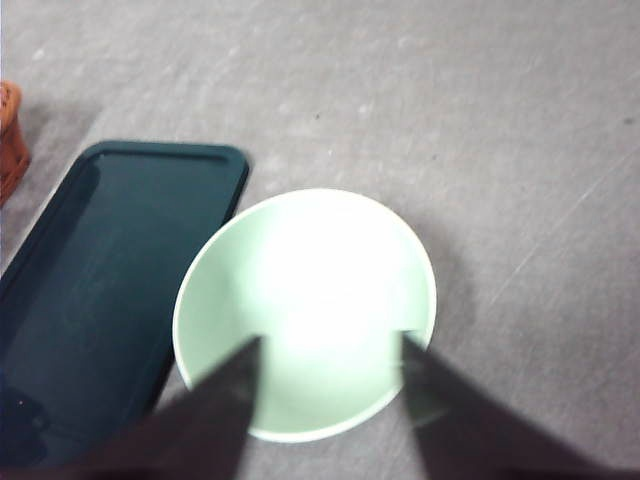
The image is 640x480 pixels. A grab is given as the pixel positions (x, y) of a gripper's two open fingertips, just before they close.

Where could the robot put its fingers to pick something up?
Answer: [[370, 307], [477, 301]]

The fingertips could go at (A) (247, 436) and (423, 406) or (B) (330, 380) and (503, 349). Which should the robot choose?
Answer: A

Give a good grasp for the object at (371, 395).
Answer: [[323, 388], [345, 471]]

